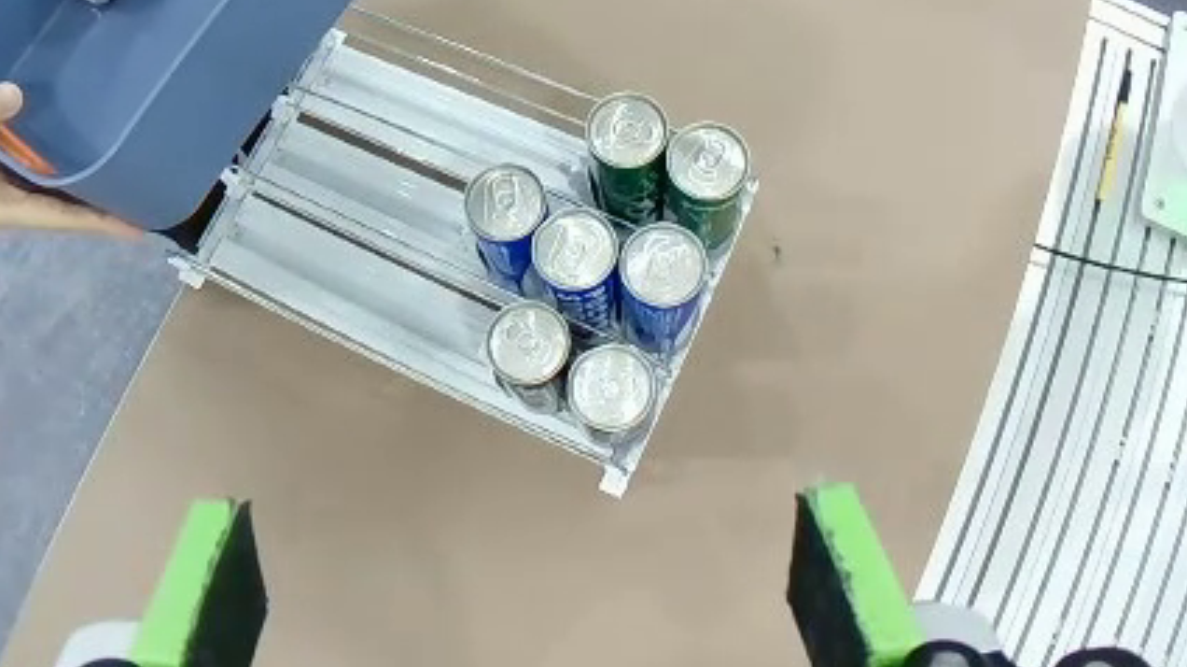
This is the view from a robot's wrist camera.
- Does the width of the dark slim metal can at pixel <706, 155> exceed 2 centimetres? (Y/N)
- Y
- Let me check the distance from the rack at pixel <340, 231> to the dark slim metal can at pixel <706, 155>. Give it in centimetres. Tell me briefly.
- I'd say 30.2 centimetres.
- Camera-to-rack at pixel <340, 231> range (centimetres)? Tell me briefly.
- Its depth is about 76.5 centimetres.
